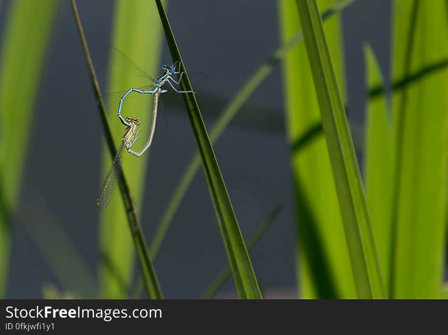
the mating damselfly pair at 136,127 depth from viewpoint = 23.4 centimeters
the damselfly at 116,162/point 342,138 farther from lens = the damselfly at 116,162
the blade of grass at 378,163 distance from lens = 24.1 centimeters
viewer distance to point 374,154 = 24.0 centimeters
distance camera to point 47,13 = 25.9 centimeters
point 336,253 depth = 24.2 centimeters
